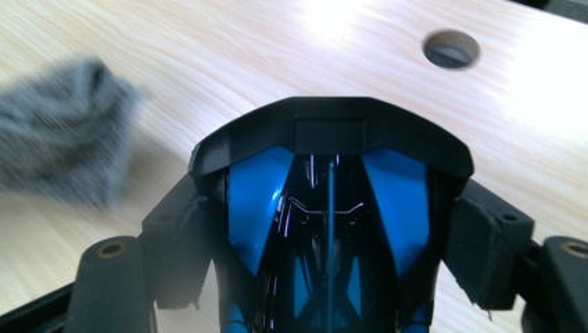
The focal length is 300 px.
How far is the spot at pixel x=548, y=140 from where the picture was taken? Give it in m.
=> 0.223m.
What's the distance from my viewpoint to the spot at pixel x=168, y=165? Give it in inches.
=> 9.8in.
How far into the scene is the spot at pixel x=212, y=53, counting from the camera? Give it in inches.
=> 11.8in.
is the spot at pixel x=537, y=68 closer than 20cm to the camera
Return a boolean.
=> False
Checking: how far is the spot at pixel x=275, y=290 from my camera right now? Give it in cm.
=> 8.5cm.
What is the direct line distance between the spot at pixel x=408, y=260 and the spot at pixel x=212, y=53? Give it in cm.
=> 28.0cm.
